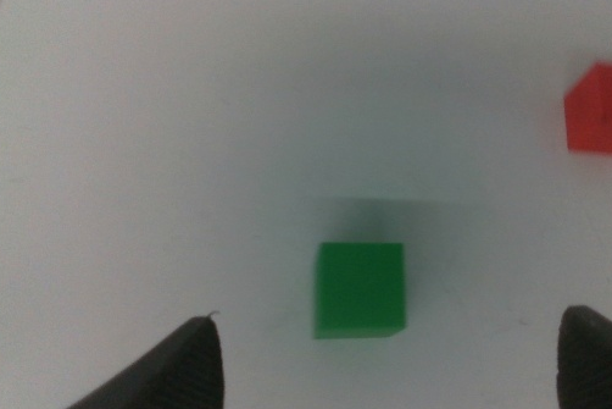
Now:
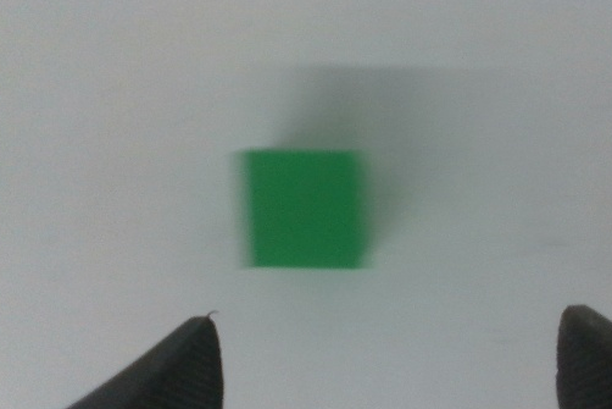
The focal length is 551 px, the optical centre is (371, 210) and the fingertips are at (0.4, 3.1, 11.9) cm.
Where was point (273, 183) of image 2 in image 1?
[339, 266]
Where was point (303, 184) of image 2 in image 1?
[361, 266]
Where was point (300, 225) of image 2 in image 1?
[358, 295]
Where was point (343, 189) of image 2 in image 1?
[390, 269]
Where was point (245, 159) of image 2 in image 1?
[320, 249]
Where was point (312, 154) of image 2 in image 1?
[368, 245]
